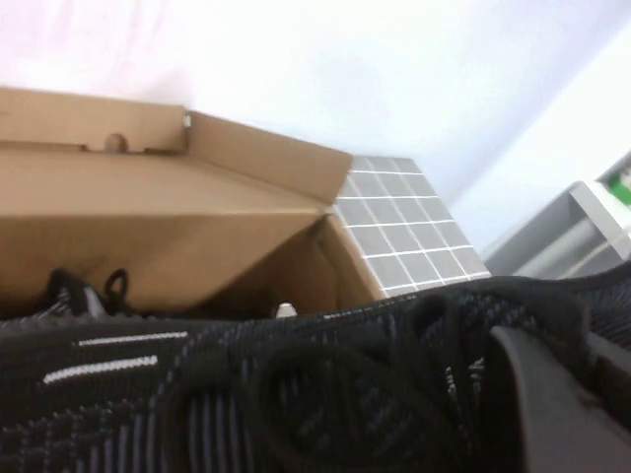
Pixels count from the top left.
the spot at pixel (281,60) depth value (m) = 0.527
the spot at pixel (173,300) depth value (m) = 0.356
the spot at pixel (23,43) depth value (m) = 0.410
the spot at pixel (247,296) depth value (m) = 0.410
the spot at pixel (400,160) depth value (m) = 0.725
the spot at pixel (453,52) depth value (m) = 0.613
